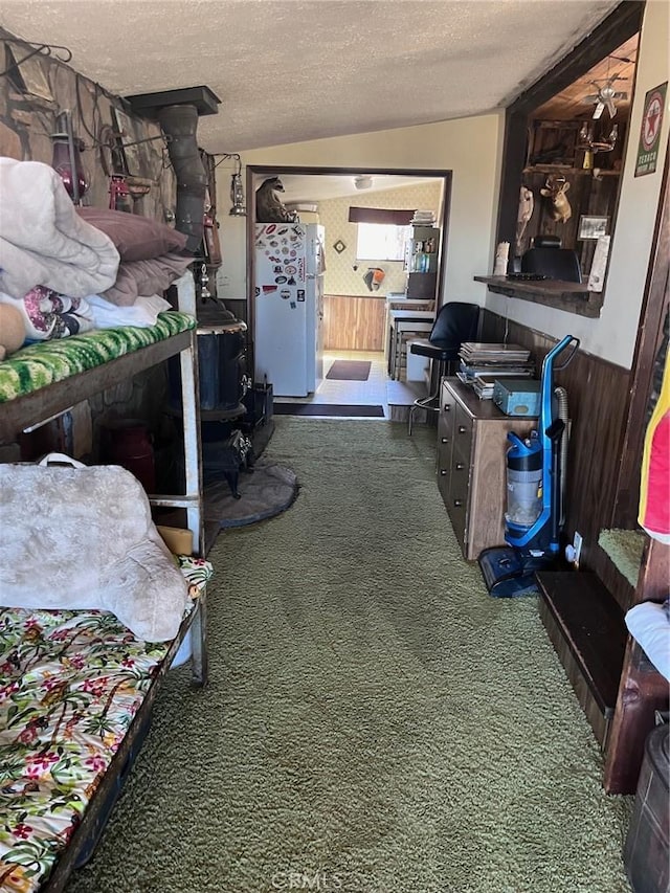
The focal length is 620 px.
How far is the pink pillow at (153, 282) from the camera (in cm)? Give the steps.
Edges: (102, 294), (192, 259)
Real span: about 24.5 cm
Apparent span = sqrt((192 - 102)^2 + (294 - 259)^2) = 97 px
Distance from the camera = focal length * real span / apparent span = 620 * 24.5 / 97 = 156.6 cm
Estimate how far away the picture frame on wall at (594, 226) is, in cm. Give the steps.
Edges: (578, 228), (608, 228)
Real span: about 20.1 cm
Apparent span = 608 - 578 = 30 px
Distance from the camera = focal length * real span / apparent span = 620 * 20.1 / 30 = 415.4 cm
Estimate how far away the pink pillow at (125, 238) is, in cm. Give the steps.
Edges: (79, 214), (186, 237)
Real span: about 27.1 cm
Apparent span = sqrt((186 - 79)^2 + (237 - 214)^2) = 109 px
Distance from the camera = focal length * real span / apparent span = 620 * 27.1 / 109 = 154.1 cm
